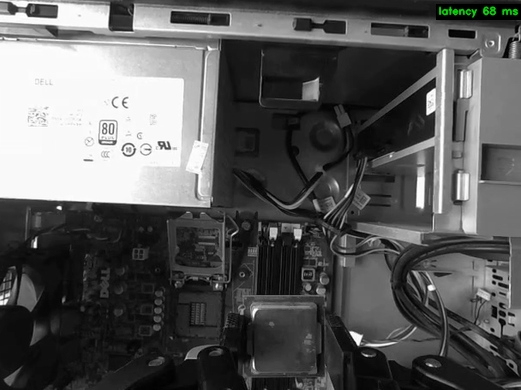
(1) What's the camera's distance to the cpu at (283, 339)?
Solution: Roughly 15.2 cm.
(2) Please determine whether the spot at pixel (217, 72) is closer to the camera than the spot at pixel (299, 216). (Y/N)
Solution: Y
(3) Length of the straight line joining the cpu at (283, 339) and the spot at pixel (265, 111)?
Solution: The distance is about 21.6 cm.
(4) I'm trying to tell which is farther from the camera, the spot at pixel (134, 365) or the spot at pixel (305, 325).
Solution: I think the spot at pixel (305, 325).
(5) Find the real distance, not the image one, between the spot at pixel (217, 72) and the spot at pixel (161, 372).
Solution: It comes to 12.9 cm.
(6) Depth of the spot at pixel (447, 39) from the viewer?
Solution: Somewhere near 15.6 cm.
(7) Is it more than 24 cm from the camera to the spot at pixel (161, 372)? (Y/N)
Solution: N
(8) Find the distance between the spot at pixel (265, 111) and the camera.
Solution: It's roughly 31.4 cm from the lens.
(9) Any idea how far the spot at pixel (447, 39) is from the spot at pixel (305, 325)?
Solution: About 14.7 cm, straight-line.
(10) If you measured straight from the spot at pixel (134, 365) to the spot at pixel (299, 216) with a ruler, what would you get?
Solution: Around 21.2 cm.
